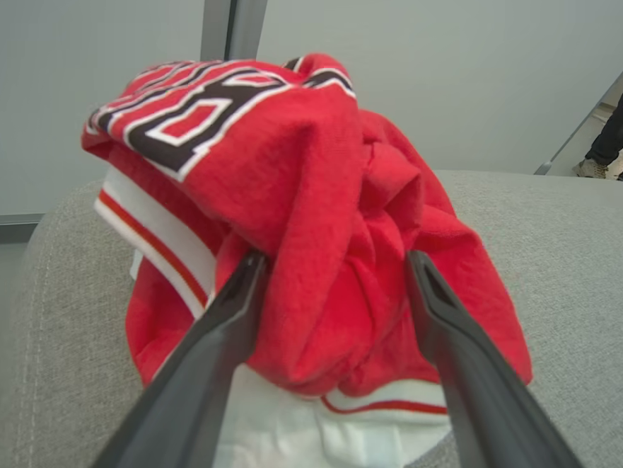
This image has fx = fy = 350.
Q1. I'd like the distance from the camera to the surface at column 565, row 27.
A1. 64 cm

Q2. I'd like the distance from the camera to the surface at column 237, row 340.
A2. 8 cm

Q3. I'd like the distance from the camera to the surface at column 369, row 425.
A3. 11 cm

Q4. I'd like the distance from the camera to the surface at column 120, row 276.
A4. 21 cm

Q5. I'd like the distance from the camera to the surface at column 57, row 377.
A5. 18 cm

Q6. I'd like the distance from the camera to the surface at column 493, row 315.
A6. 12 cm

